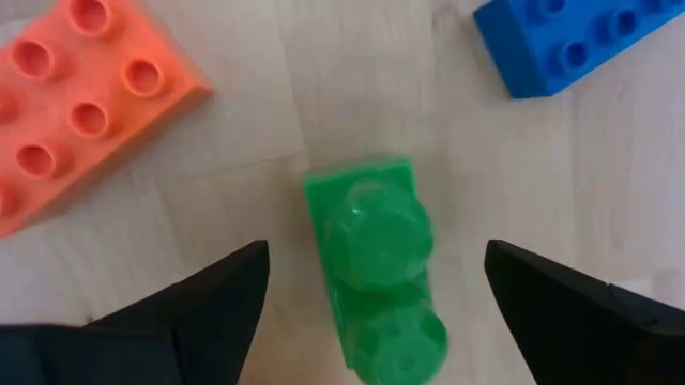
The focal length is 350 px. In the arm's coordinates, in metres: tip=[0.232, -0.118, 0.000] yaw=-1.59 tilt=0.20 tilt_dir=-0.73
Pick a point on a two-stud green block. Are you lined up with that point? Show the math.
Two-stud green block: at (374, 257)
Going straight down, the gripper lands at: (378, 253)
Gap right in the image ≈ -0.006 m
Gap up in the image ≈ 0.007 m
Image right, in the arm's axes = (cos(yaw), sin(yaw)) = (cos(-1.59), sin(-1.59)) = (-0.019, -1.000)
Image up, in the arm's axes = (-sin(yaw), cos(yaw)) = (1.000, -0.019)
Move = gap right * image right + gap up * image up = -0.006 * (-0.019, -1.000) + 0.007 * (1.000, -0.019) = (0.007, 0.006) m
Goal = tip + move = (0.232, -0.118) + (0.007, 0.006) = (0.239, -0.112) m
Length of the move = sqrt(0.007^2 + 0.006^2) = 0.009 m
Lined up (within 0.02 m)? 0.009 < 0.02, so yes
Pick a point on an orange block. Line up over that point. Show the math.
Orange block: at (74, 102)
Going straight down, the gripper lands at: (378, 253)
Gap right in the image ≈ -0.077 m
Gap up in the image ≈ 0.045 m
Image right, in the arm's axes = (cos(yaw), sin(yaw)) = (cos(-1.59), sin(-1.59)) = (-0.019, -1.000)
Image up, in the arm's axes = (-sin(yaw), cos(yaw)) = (1.000, -0.019)
Move = gap right * image right + gap up * image up = -0.077 * (-0.019, -1.000) + 0.045 * (1.000, -0.019) = (0.046, 0.076) m
Goal = tip + move = (0.232, -0.118) + (0.046, 0.076) = (0.278, -0.042) m
Length of the move = sqrt(0.046^2 + 0.076^2) = 0.089 m
Lined up already (within 0.02 m)? 0.089 >= 0.02, so no
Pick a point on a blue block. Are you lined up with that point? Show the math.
Blue block: at (562, 43)
Going straight down, the gripper lands at: (378, 253)
Gap right in the image ≈ 0.050 m
Gap up in the image ≈ 0.062 m
Image right, in the arm's axes = (cos(yaw), sin(yaw)) = (cos(-1.59), sin(-1.59)) = (-0.019, -1.000)
Image up, in the arm's axes = (-sin(yaw), cos(yaw)) = (1.000, -0.019)
Move = gap right * image right + gap up * image up = 0.050 * (-0.019, -1.000) + 0.062 * (1.000, -0.019) = (0.061, -0.051) m
Goal = tip + move = (0.232, -0.118) + (0.061, -0.051) = (0.293, -0.169) m
Length of the move = sqrt(0.061^2 + (-0.051)^2) = 0.080 m
Lined up (within 0.02 m)? 0.080 >= 0.02, so no
